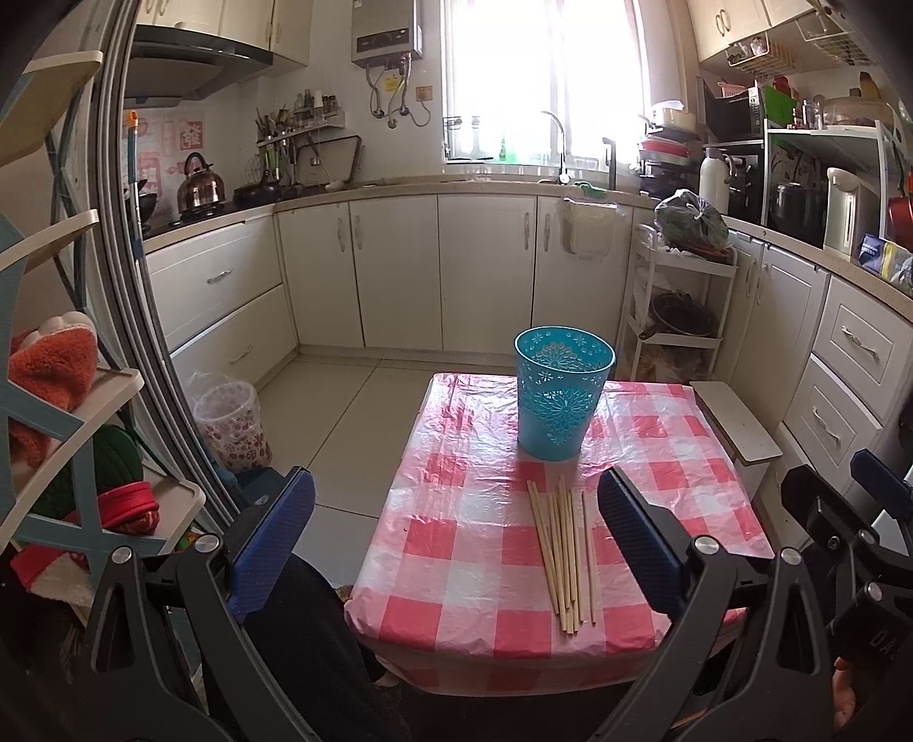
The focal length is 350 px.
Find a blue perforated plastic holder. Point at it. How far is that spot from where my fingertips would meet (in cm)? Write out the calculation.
Where the fingertips would meet: pixel (453, 462), depth ~ 13.1 cm
Blue perforated plastic holder: pixel (585, 359), depth ~ 49.0 cm
Forward = object depth - fingertip depth = 49.0 - 13.1 = 35.9 cm
Right of the fingertips ~ 19.3 cm
Down from the fingertips ~ -5.2 cm
Total distance = sqrt(forward**2 + right**2 + down**2) = sqrt(35.9**2 + 19.3**2 + (-5.2)**2) = 41.1 cm
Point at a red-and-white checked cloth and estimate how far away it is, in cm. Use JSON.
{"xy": [451, 607], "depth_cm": 29.3}
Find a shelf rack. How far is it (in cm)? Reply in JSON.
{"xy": [648, 248], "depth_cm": 96.0}
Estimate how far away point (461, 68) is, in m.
1.347
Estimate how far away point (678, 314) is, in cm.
110.3
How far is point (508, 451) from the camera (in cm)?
50.1
